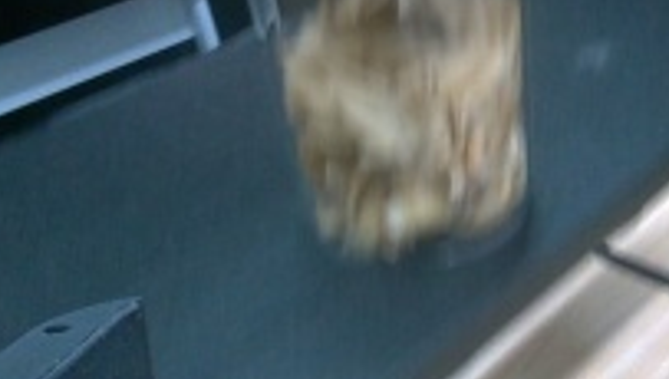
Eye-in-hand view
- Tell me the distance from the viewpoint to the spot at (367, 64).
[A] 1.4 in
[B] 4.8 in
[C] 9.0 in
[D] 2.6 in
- C
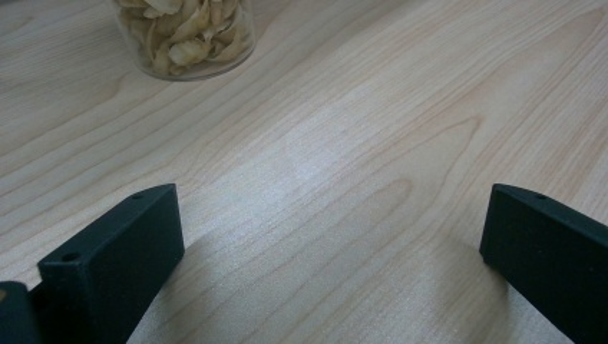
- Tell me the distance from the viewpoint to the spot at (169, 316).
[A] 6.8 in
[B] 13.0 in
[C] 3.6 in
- C
